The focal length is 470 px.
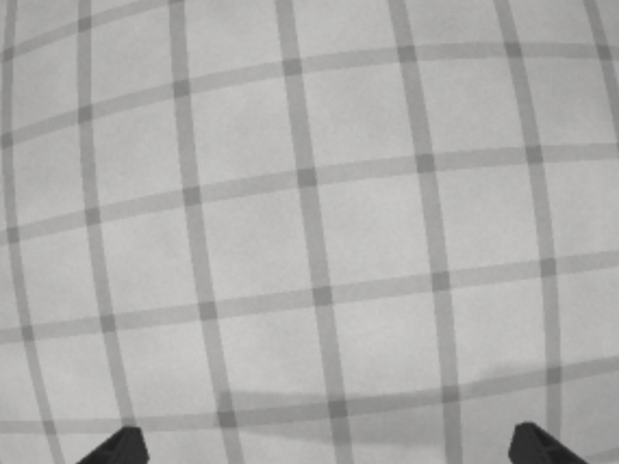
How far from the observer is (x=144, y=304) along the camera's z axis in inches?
5.26

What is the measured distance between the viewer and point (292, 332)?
13.0 centimetres

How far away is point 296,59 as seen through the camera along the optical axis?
13.2cm

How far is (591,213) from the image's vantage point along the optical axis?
0.410 ft

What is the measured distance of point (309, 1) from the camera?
133 millimetres

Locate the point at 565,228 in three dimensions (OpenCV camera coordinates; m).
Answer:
(0.076, -0.003, 0.125)

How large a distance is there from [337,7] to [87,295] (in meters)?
0.12

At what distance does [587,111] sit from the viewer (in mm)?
126

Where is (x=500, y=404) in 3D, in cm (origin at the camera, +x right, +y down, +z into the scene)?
(5.7, 5.0, 12.5)

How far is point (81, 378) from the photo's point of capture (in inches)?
5.31

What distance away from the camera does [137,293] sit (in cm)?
13.4

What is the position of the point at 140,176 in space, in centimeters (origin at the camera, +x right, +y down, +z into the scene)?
(-5.1, -1.7, 13.5)

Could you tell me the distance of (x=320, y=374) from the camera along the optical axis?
0.425 ft
